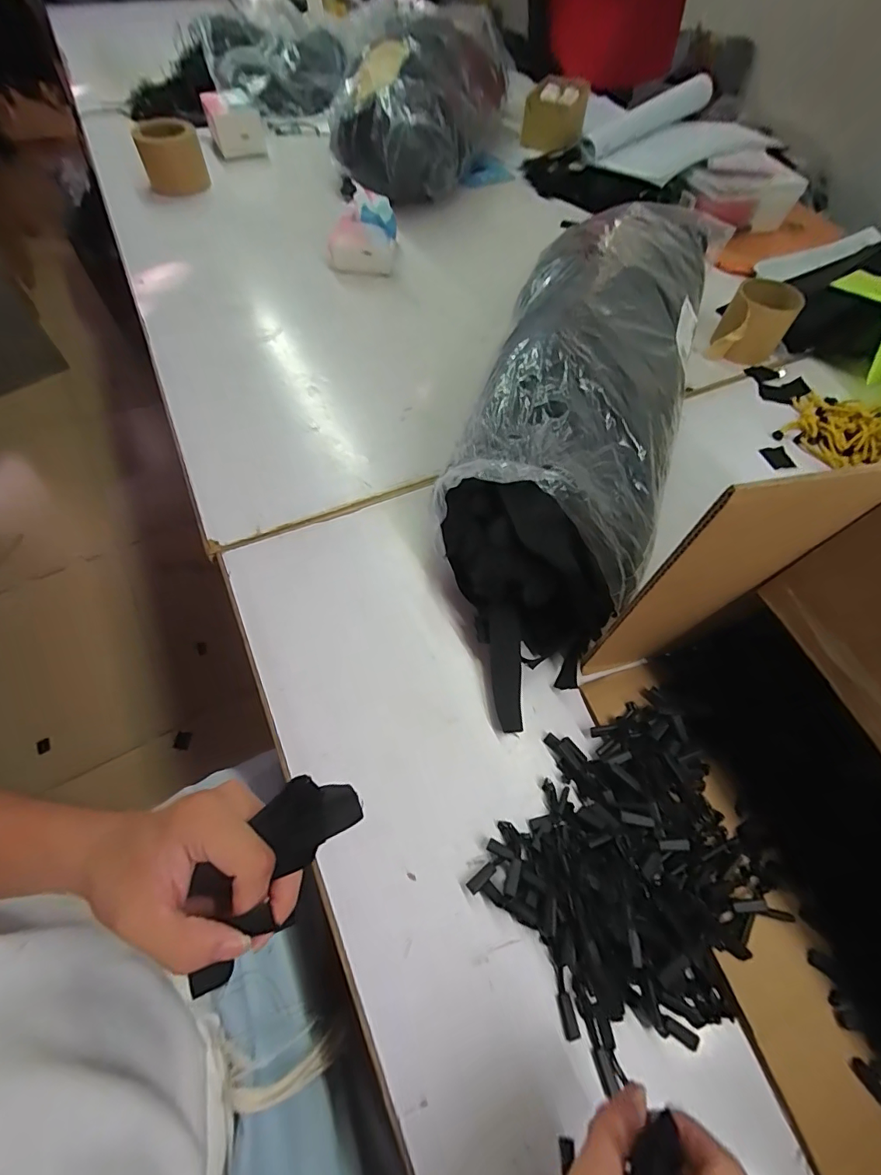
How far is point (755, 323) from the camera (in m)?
0.621
